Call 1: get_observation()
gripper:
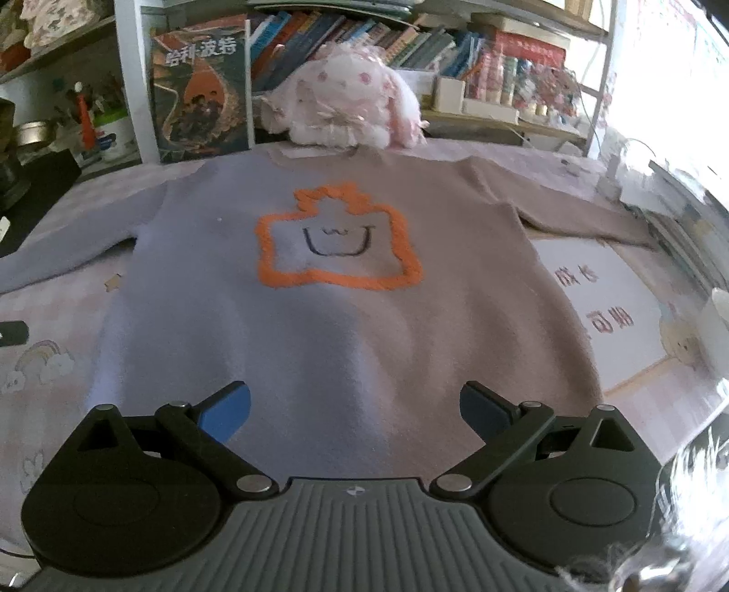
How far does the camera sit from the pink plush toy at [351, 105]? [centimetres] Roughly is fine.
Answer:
43 cm
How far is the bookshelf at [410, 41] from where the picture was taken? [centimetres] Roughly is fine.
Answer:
49 cm
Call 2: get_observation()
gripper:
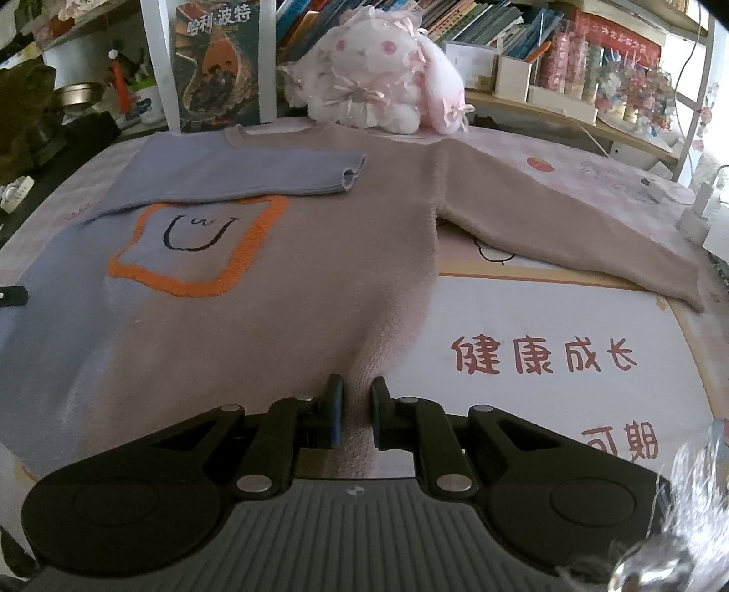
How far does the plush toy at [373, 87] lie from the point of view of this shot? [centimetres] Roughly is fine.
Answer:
35 cm
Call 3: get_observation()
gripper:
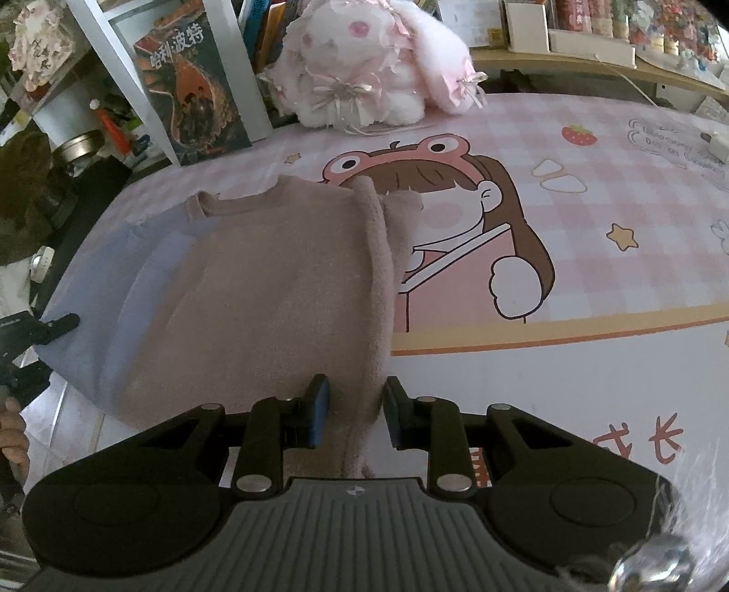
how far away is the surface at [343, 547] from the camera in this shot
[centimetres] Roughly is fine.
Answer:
4 cm
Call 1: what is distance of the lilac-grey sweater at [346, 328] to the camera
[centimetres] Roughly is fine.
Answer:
23 cm
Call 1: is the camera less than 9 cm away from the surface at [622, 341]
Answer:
no
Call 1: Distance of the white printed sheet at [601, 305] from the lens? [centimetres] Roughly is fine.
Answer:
27 cm
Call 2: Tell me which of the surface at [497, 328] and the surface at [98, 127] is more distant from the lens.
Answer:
the surface at [98, 127]
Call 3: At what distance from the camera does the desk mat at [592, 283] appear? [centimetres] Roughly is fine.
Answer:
17 cm
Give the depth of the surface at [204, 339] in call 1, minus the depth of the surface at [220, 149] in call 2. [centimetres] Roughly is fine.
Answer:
-14 cm
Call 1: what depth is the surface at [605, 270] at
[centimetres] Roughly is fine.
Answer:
30 cm
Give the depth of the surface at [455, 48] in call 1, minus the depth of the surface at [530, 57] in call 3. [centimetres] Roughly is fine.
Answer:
21 cm
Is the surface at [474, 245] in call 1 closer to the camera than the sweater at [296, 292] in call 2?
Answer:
no
